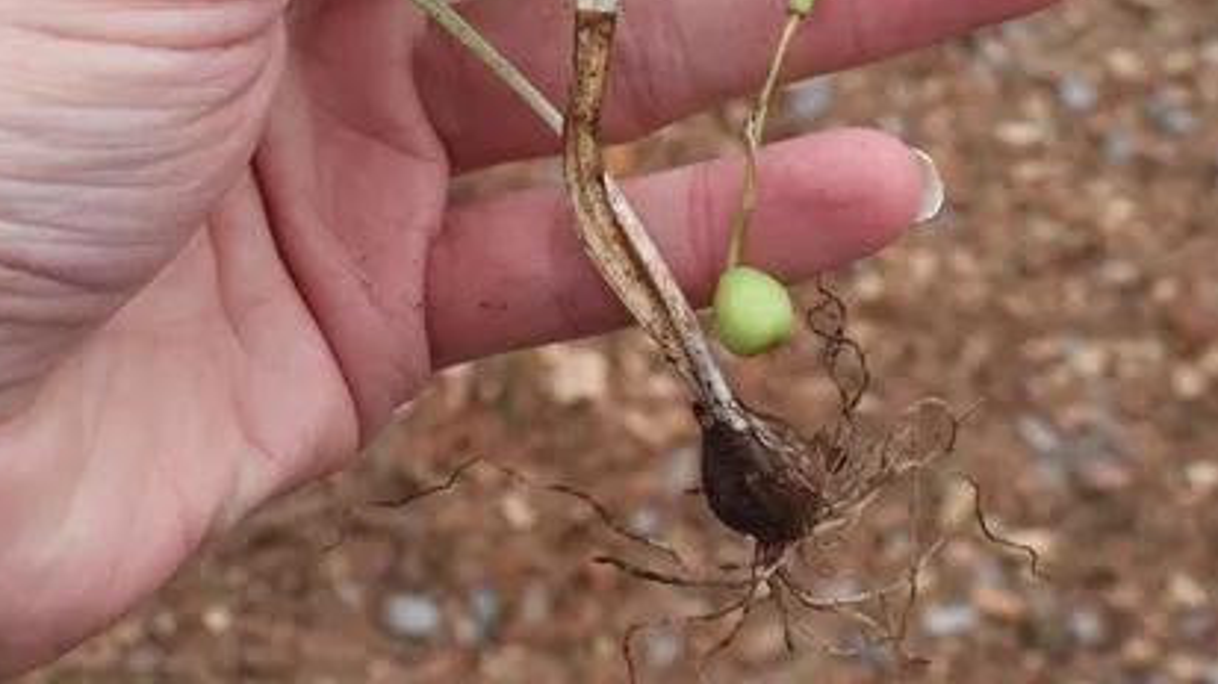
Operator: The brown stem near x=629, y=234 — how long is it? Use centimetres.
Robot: 5.0 cm.
